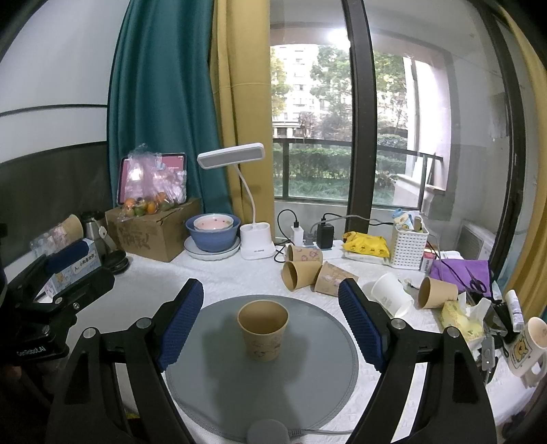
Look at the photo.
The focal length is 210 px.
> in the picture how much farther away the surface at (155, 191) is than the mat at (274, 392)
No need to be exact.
Around 363 mm
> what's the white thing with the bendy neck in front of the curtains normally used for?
it's a desk lamp, used for lighting up a work surface.
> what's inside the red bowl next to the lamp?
the bowl is blue, with a lighter one nested in it
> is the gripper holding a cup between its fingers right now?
no, the paper cup is standing on the grey round mat and isn't being gripped.
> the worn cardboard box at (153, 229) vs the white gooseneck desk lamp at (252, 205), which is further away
The white gooseneck desk lamp
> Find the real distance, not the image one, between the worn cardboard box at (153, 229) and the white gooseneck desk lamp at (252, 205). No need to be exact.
Around 288 mm
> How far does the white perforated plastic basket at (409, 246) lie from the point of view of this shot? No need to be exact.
Around 484 mm
